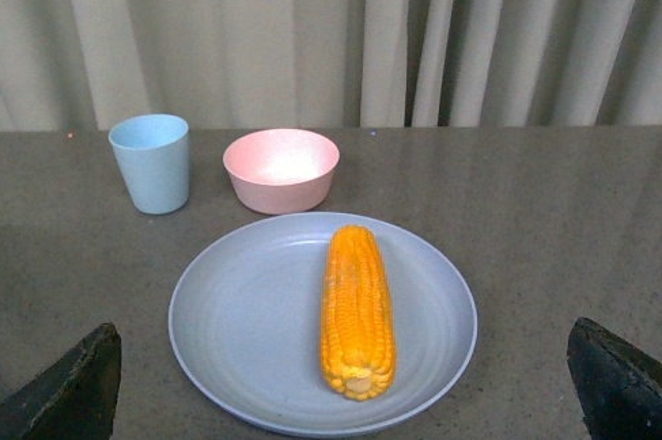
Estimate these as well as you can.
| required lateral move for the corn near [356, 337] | right |
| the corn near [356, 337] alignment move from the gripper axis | right 0.03 meters; down 0.17 meters |
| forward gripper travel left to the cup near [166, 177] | 0.39 meters |
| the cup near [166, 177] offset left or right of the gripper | left 0.14 meters |
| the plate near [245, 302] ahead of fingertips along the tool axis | 0.26 meters |
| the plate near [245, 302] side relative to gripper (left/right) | left |
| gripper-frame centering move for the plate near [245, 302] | left 0.05 meters; down 0.21 meters |
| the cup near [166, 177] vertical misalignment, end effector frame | down 0.16 meters |
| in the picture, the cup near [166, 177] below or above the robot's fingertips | above |
